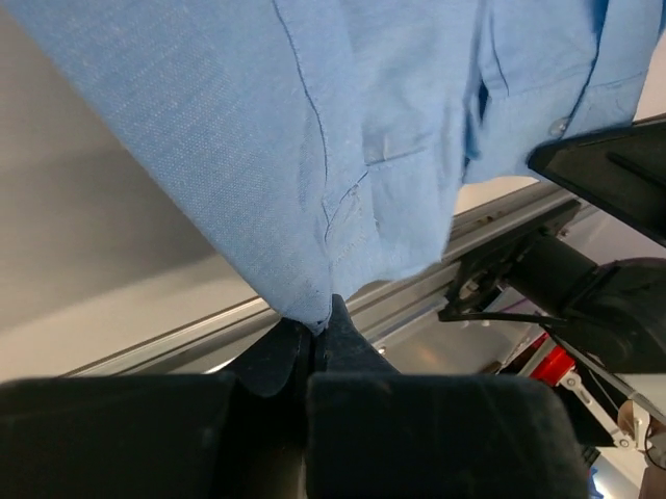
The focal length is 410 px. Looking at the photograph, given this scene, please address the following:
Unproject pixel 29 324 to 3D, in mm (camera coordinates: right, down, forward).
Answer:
(-93, 21, 122)

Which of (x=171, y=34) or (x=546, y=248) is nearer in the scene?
(x=171, y=34)

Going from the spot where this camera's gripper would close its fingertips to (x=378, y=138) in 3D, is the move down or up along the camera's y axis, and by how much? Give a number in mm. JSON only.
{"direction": "up", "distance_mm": 62}

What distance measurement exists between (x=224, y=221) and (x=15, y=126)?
0.05 metres

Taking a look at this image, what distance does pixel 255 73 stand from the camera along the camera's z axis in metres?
0.10

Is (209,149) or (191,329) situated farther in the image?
(191,329)

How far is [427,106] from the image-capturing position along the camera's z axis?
0.538ft

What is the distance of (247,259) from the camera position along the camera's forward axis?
0.10 metres

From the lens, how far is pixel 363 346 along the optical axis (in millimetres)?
92

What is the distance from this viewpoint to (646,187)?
198mm

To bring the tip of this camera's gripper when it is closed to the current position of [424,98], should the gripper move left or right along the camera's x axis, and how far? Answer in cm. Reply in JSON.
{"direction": "right", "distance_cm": 4.1}

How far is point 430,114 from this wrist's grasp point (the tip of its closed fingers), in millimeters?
89

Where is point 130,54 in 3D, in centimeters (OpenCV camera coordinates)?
(-3.9, -3.9, 7.7)

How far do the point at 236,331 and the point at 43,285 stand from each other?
0.293 ft

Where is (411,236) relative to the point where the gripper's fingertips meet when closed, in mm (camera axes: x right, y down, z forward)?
(43, -26, 53)

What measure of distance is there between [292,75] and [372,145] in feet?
0.17

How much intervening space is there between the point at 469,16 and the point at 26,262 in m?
0.17

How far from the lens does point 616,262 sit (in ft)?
1.11

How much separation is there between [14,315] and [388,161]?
5.44 inches

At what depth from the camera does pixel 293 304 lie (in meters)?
0.11

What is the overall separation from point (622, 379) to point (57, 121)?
39.6cm

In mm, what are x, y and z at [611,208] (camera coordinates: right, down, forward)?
(139, -24, 204)

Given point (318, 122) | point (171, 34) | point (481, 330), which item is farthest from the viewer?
point (481, 330)

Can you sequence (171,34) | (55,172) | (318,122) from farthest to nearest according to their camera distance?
(318,122), (55,172), (171,34)

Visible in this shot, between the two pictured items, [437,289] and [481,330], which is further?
[481,330]

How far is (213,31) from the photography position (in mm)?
87

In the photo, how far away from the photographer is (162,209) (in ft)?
0.41
